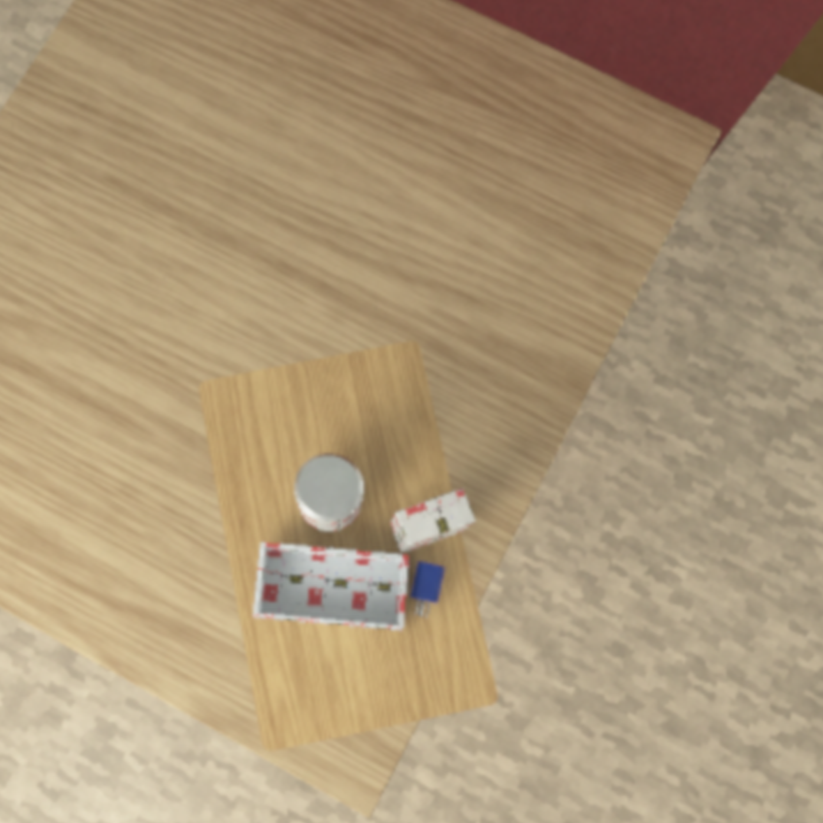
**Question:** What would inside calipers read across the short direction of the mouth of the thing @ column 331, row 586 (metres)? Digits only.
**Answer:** 0.074

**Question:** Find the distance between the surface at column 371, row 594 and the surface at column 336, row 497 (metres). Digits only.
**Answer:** 0.149

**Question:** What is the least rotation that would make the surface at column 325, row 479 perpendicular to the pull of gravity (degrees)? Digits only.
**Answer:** 0

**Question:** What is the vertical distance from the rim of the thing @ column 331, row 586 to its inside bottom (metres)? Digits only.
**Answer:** 0.042

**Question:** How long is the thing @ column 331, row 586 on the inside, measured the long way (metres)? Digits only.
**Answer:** 0.157

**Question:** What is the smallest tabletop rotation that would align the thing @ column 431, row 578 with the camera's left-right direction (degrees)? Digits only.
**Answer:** 78

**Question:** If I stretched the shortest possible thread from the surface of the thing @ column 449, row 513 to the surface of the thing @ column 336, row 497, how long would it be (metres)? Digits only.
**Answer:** 0.040

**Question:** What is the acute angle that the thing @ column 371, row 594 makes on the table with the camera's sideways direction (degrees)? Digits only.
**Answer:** 4

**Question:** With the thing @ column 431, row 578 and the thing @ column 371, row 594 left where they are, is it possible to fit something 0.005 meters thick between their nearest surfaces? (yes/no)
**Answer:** yes

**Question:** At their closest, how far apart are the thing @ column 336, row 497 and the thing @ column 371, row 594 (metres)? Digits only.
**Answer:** 0.024

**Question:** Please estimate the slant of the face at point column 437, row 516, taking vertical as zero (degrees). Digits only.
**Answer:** 89

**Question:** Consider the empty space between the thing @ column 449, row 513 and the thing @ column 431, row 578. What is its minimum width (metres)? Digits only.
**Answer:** 0.017

